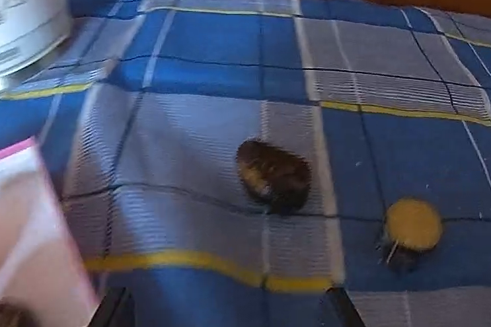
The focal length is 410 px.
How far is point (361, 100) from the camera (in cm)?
31.5
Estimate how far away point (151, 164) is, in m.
0.25
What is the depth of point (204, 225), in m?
0.22
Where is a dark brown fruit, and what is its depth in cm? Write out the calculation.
Position in the image: (277, 178)
Opposite edges: (236, 164), (309, 193)
Apparent span = √((309 − 236)² + (193 − 164)²) = 79 px
Actual span ≈ 4.4 cm
Distance from the camera = focal length × actual span / apparent span = 410 × 4.4 / 79 = 22.8 cm
